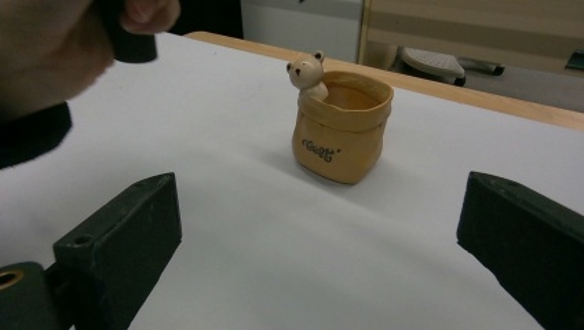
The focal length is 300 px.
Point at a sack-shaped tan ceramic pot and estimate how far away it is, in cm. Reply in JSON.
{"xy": [343, 127], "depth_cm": 23.1}
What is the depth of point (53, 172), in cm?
29.3
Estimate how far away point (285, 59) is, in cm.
55.6
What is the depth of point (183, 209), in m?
0.251
